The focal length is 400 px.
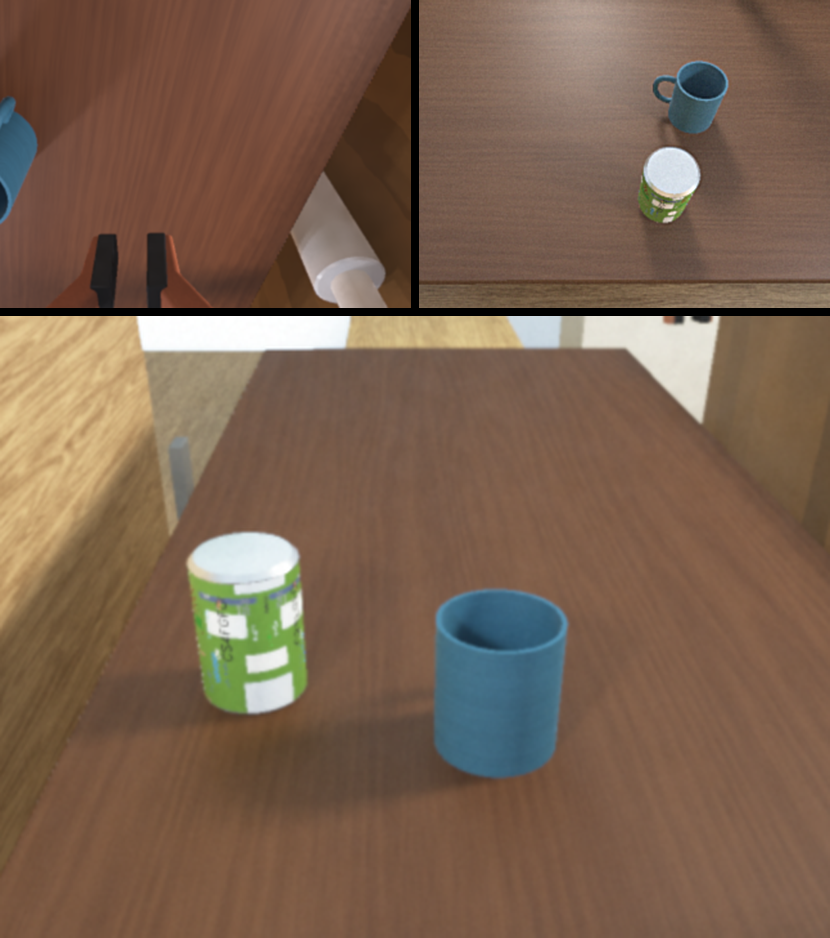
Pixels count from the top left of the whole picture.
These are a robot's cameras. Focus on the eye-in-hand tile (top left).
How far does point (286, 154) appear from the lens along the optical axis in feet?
1.467

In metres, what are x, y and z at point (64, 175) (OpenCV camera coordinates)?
(-0.156, 0.024, 0.428)

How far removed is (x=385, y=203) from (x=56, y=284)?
0.476m

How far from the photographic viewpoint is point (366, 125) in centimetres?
68.1

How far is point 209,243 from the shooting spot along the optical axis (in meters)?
0.508

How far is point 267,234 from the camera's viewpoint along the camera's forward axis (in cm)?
50.9

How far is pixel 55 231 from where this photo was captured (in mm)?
470

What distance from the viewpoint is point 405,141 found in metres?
0.593

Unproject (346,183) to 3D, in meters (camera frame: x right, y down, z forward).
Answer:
(0.234, 0.050, 0.703)

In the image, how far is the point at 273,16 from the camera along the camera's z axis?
365 millimetres

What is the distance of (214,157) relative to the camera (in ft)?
1.437

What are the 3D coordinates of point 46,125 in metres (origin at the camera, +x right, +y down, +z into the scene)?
(-0.162, -0.029, 0.393)

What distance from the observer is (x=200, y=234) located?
0.497m
